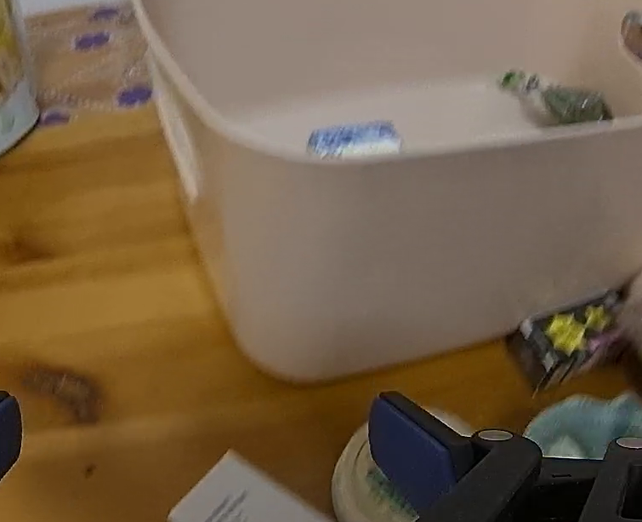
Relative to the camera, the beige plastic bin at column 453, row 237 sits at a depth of 18.9 cm.
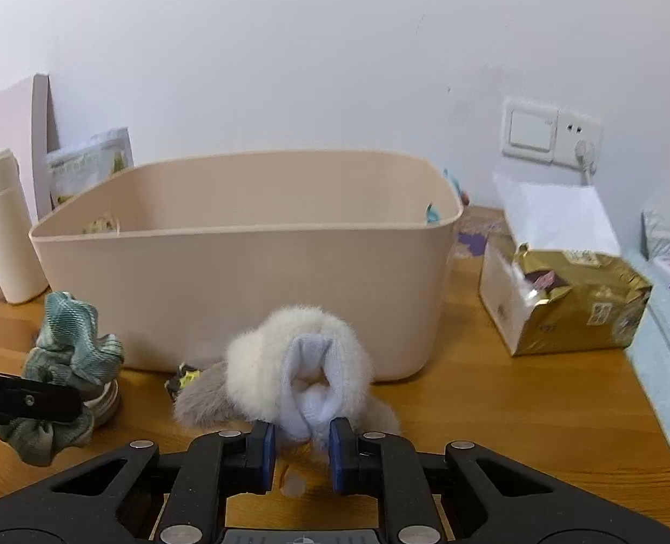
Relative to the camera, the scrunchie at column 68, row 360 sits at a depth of 17.6 cm.
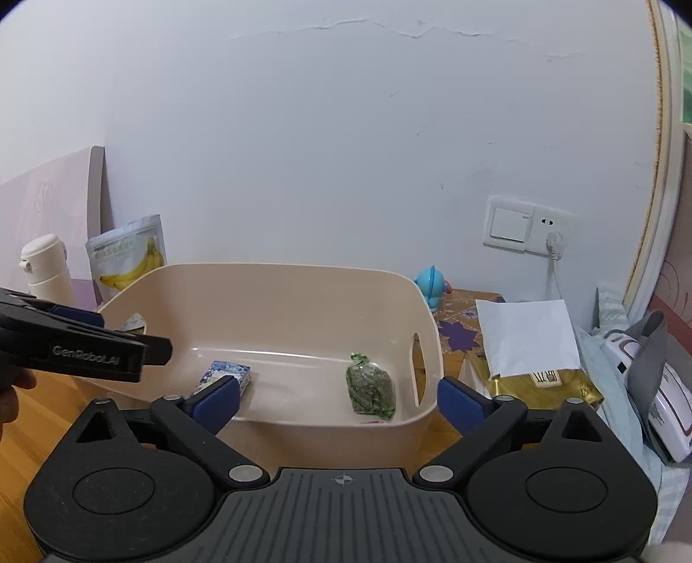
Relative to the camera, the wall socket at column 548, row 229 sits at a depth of 49.0 cm.
